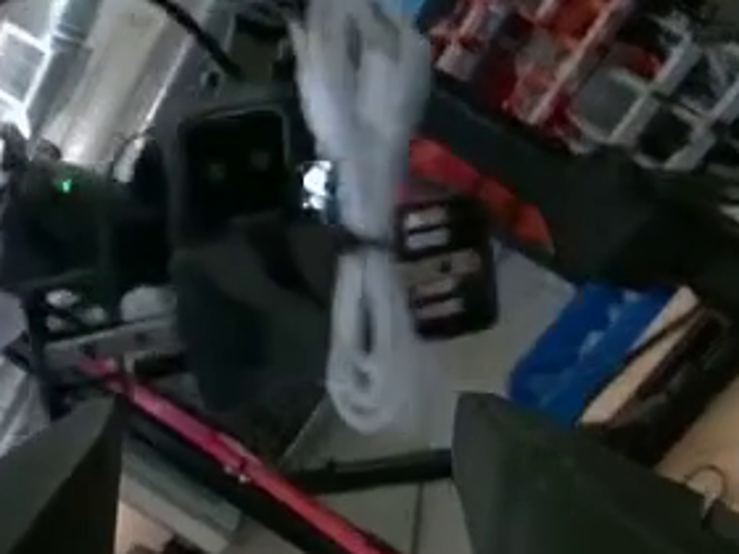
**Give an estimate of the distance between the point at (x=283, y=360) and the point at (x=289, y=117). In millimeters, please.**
99 millimetres

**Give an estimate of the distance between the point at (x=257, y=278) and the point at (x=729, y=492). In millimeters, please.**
432 millimetres

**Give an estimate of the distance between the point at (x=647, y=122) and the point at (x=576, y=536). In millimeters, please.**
2255 millimetres

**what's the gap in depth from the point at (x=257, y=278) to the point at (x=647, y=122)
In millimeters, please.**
1921 millimetres

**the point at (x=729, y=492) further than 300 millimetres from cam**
yes

